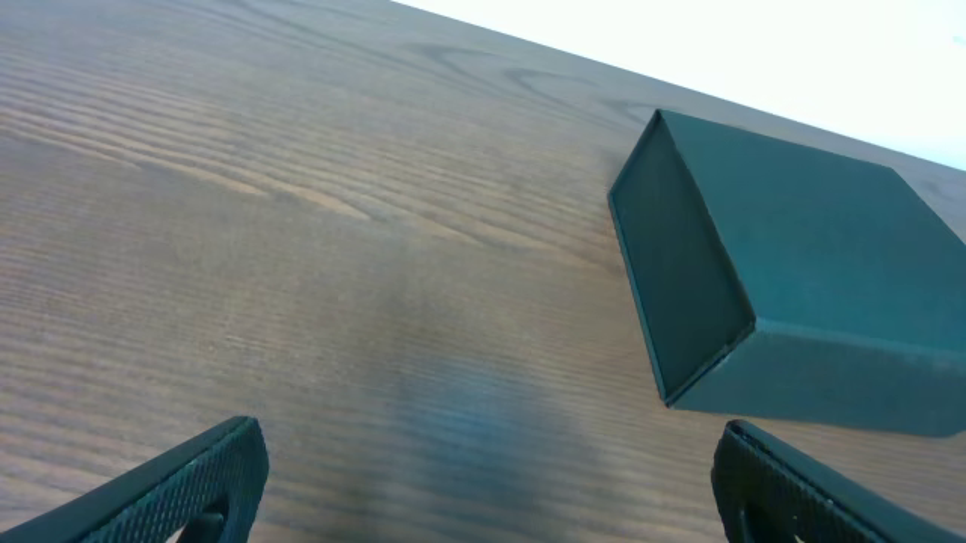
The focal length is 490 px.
Side of the box at pixel (796, 261) with respect to the end effector: left or right? -> right
gripper pushed 70 millimetres where it points... still short of the box at pixel (796, 261)? (Y/N) -> Y
